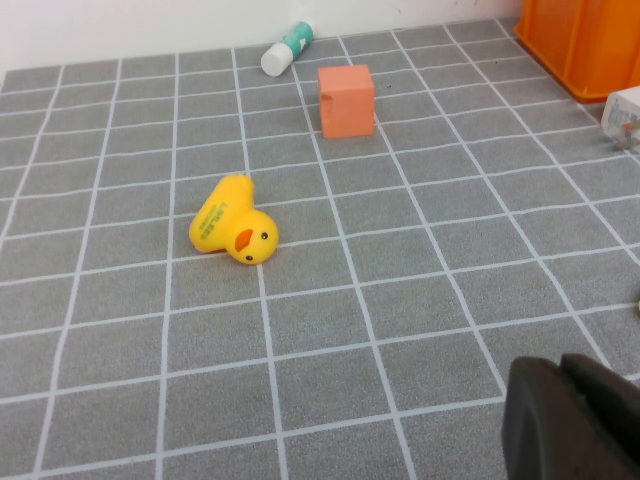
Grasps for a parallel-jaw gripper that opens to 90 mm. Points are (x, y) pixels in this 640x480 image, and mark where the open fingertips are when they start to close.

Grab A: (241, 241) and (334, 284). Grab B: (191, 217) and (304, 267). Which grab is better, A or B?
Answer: B

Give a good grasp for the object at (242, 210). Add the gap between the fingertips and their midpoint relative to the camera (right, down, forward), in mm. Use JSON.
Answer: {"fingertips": [[173, 252], [296, 231]], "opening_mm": 68, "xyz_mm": [-45, -4, 335]}

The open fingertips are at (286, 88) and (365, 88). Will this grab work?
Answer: No

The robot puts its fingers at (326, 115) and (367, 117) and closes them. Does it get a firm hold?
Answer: No

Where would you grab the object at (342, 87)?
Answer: [[306, 116], [385, 111]]

